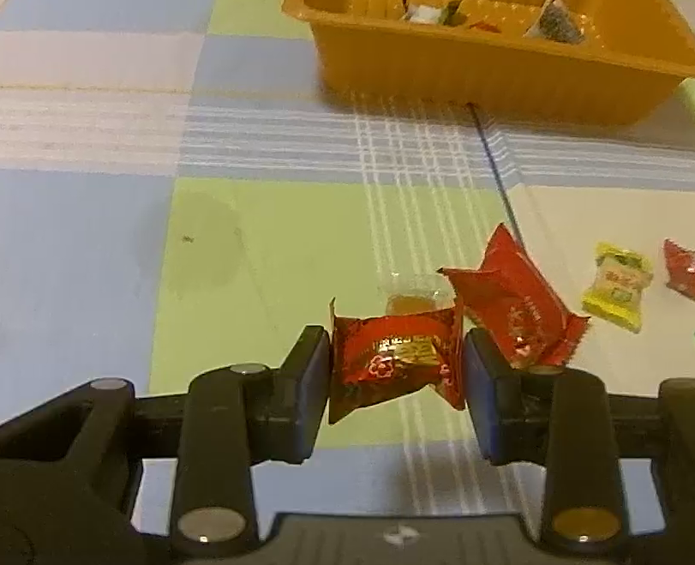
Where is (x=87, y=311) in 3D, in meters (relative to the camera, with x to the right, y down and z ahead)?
(-0.114, 0.015, 0.266)

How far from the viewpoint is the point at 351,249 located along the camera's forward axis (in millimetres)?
308

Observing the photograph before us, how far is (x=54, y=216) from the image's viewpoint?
29.7cm

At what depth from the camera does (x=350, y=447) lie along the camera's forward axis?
24.3 centimetres

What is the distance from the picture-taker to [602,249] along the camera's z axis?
31.0 cm

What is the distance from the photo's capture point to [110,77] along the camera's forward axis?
0.374 m

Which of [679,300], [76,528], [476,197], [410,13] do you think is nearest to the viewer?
[76,528]

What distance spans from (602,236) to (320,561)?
0.307m

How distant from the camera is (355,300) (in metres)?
0.289

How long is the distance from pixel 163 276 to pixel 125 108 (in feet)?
0.433

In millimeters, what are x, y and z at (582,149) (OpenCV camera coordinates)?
(147, -81, 375)

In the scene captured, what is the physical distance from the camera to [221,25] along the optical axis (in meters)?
0.424

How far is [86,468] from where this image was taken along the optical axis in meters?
0.075

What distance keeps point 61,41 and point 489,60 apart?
0.291 meters

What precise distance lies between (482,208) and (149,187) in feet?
0.578

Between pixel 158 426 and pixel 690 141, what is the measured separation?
0.417 meters

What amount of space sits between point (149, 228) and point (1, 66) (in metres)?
0.192

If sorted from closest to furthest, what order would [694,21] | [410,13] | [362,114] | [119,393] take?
1. [119,393]
2. [362,114]
3. [410,13]
4. [694,21]

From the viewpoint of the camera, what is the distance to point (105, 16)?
16.47 inches

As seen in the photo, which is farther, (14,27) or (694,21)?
(694,21)

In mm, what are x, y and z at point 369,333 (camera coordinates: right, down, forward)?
(5, 13, 160)

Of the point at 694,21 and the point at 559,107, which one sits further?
the point at 694,21
